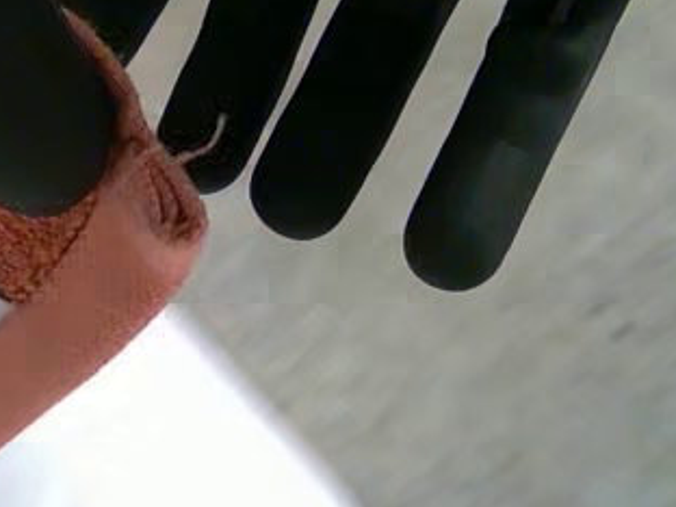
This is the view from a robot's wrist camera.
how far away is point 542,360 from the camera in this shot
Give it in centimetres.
About 57.5 cm
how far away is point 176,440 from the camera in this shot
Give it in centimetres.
About 42.9 cm
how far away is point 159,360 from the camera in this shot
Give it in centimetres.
About 48.3 cm
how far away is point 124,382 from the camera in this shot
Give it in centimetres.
About 42.6 cm
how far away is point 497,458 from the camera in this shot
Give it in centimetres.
About 59.1 cm
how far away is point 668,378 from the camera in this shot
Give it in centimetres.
About 57.7 cm
